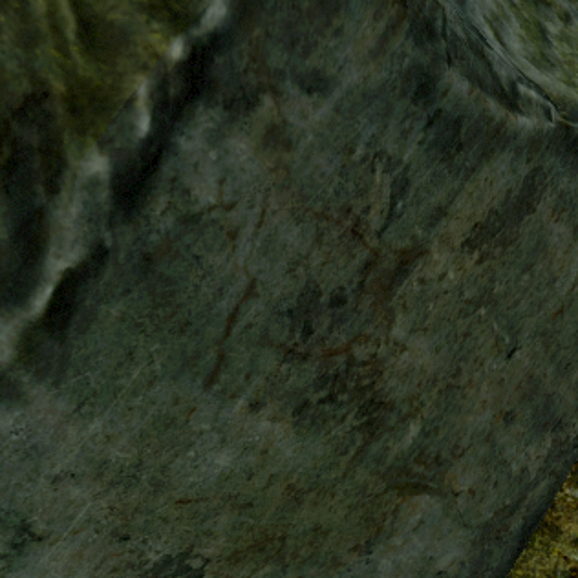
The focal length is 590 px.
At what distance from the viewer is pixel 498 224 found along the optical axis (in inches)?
56.3

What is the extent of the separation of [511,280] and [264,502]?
0.83m

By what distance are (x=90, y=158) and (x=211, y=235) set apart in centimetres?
24

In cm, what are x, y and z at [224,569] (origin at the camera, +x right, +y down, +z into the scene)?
(-15, 65, 131)

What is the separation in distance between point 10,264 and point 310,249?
1.67 ft

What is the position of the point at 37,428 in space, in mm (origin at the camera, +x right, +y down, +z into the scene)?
(-411, 229, 898)

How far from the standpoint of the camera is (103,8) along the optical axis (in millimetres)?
727

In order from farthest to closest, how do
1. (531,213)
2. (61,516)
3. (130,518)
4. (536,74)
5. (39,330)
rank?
(536,74), (531,213), (130,518), (61,516), (39,330)

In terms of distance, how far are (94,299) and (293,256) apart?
362mm

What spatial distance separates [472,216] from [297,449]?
635 mm

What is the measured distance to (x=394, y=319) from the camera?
1.30 metres

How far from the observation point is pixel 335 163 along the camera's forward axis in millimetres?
1017

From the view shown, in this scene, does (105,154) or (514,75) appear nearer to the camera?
(105,154)

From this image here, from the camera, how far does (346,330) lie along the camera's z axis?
1220 mm

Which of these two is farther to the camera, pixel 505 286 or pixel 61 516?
pixel 505 286

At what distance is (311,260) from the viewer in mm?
1074

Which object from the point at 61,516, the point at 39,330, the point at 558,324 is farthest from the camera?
the point at 558,324

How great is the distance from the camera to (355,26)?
36.9 inches

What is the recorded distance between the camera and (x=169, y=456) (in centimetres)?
107

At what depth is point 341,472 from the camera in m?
1.41

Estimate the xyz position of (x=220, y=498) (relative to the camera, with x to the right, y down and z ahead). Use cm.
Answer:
(-15, 44, 119)

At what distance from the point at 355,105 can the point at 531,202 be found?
2.24 feet

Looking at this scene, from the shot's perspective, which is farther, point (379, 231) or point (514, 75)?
point (514, 75)
